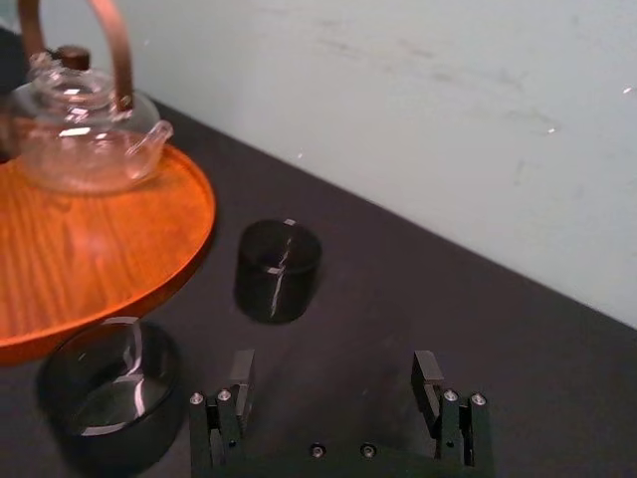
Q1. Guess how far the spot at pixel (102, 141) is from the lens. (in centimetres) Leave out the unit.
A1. 35.7

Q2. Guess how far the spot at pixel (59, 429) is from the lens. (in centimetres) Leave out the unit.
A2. 18.2

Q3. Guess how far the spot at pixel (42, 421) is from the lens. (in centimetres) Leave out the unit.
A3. 22.3

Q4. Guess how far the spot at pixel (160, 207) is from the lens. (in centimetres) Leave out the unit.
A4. 39.7

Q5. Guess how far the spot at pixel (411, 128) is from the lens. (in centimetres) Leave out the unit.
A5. 45.5

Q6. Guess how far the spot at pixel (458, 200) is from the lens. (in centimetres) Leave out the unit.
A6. 47.1

